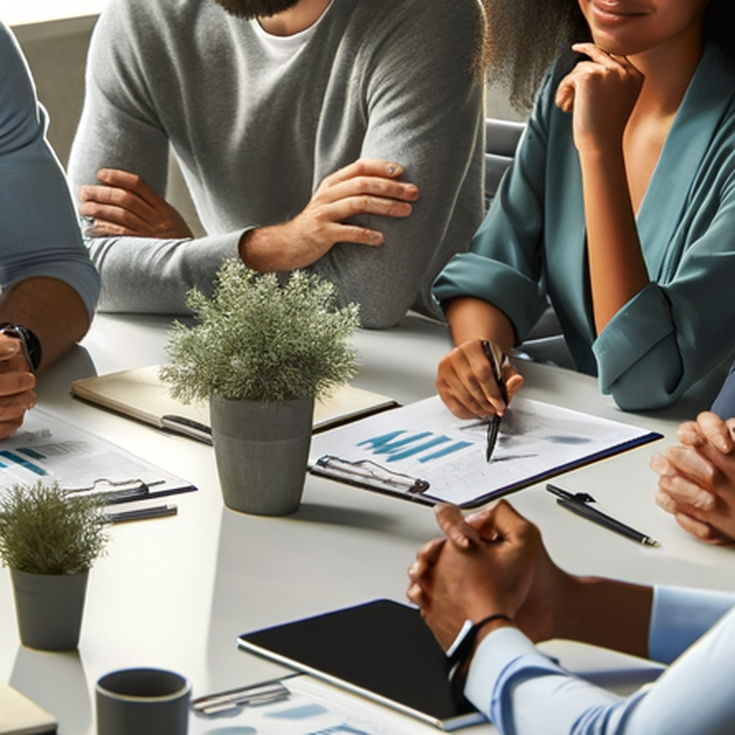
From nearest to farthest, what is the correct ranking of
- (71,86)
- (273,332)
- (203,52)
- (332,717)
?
(332,717) → (273,332) → (203,52) → (71,86)

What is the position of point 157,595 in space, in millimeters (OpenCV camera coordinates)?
(-196, 213, 2046)

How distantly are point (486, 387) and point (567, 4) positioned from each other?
756mm

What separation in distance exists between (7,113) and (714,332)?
41.2 inches

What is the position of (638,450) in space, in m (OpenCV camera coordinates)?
(0.30, 0.09, 2.49)

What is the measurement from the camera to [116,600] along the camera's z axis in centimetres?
203

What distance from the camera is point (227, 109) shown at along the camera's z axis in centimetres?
336

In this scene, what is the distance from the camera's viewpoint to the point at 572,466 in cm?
242

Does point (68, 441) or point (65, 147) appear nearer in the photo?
point (68, 441)

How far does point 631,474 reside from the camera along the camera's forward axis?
241 centimetres

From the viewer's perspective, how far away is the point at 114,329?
2980 millimetres

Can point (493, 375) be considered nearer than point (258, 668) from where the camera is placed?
No

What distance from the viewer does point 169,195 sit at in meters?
4.59

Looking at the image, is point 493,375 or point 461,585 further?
point 493,375

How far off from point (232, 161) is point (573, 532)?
4.25ft

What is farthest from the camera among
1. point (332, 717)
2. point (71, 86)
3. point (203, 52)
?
point (71, 86)

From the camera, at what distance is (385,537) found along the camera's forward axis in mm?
2209

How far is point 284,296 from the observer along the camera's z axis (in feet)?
7.33

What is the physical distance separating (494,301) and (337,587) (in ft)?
2.74

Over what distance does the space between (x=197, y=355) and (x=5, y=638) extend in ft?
1.32

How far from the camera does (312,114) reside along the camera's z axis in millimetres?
3320

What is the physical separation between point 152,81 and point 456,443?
1.10m

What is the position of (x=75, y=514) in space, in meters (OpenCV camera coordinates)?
(-0.26, 0.13, 1.91)
